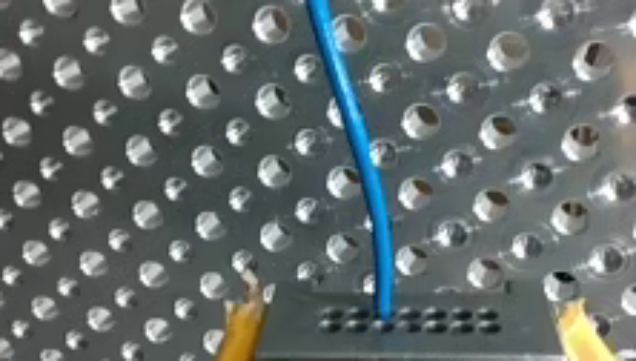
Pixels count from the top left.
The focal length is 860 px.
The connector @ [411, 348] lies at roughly 11 centimetres from the camera.
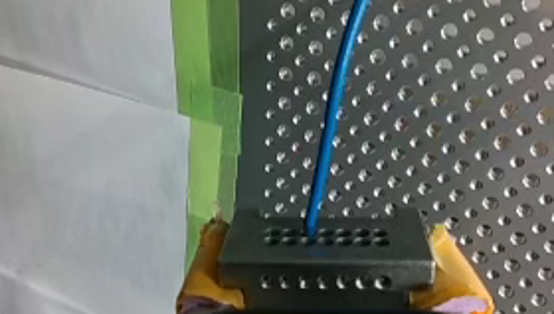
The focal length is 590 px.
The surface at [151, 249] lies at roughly 51 centimetres from the camera.
